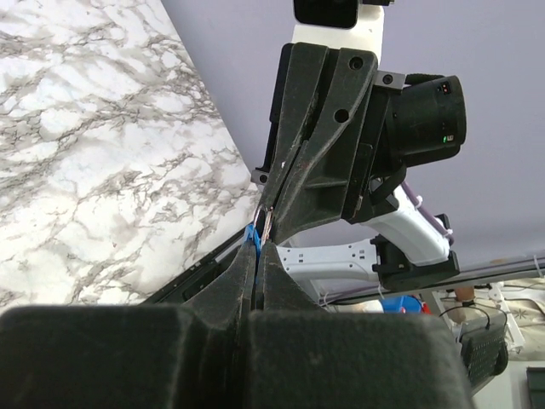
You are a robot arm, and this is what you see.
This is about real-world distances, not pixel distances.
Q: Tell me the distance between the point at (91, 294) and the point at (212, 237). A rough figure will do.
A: 27 centimetres.
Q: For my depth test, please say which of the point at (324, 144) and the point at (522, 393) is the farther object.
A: The point at (522, 393).
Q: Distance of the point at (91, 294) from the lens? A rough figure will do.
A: 51 centimetres.
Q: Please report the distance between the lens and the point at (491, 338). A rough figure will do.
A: 75 centimetres.
